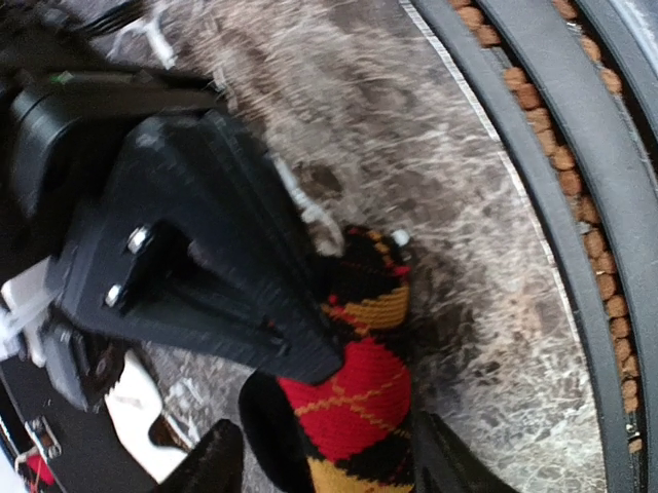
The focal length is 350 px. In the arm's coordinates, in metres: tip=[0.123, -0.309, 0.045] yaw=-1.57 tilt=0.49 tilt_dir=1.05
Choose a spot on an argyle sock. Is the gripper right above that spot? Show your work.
Argyle sock: pixel (353, 439)
Where the gripper would land: (334, 427)
Offset right in the image ≈ 0.005 m
Offset up in the image ≈ -0.004 m
Image right, in the arm's axes = (cos(yaw), sin(yaw)) = (cos(-1.57), sin(-1.57)) = (0.001, -1.000)
Image up, in the arm's axes = (-sin(yaw), cos(yaw)) = (1.000, 0.001)
Move = offset right × image right + offset up × image up = 0.005 × (0.001, -1.000) + (-0.004) × (1.000, 0.001) = (-0.004, -0.005) m
Goal = tip + move = (0.123, -0.309) + (-0.004, -0.005) = (0.119, -0.314) m
Length of the move = √((-0.004)² + (-0.005)²) = 0.006 m
Lined up (within 0.02 m)? 0.006 < 0.02, so yes
